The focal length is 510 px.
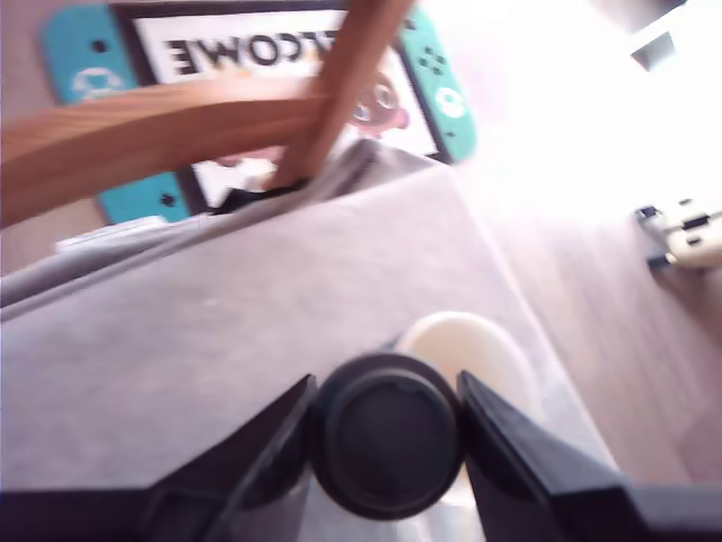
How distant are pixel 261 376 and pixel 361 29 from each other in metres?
0.22

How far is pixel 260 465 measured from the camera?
0.09 m

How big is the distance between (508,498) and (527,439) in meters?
0.01

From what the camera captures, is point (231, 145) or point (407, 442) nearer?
point (407, 442)

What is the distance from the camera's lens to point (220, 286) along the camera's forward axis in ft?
0.86

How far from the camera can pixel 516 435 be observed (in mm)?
94

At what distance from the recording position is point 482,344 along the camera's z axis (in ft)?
0.84

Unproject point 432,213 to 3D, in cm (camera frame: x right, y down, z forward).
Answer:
(4.6, -3.8, 34.9)

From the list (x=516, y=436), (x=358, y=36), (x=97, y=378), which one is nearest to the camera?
(x=516, y=436)

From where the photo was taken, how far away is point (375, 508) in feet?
0.35

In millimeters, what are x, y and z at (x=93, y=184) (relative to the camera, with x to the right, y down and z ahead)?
(-152, -47, 288)

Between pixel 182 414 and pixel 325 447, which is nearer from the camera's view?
pixel 325 447

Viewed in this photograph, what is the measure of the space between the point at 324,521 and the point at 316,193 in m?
0.21

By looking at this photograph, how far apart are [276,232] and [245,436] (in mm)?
199

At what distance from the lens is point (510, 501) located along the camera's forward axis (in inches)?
3.56

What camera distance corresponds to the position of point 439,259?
1.115 feet

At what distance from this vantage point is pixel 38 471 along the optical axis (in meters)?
0.21

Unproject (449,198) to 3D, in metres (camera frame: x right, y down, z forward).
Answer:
(0.060, -0.050, 0.361)

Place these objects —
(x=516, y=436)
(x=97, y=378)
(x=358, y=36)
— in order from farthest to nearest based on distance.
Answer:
1. (x=358, y=36)
2. (x=97, y=378)
3. (x=516, y=436)

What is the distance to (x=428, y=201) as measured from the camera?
0.35 m

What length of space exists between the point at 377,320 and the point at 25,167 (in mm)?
198

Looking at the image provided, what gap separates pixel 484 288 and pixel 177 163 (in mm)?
216

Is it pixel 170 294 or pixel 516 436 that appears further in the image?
pixel 170 294
